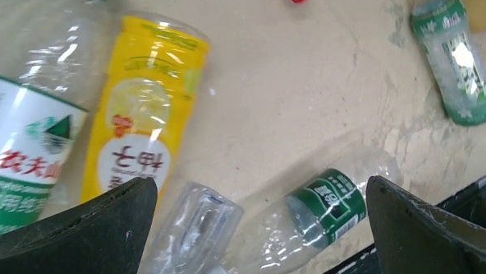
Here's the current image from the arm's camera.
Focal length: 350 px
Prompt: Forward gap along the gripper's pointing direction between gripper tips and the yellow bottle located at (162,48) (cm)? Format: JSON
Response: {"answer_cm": 11.9}

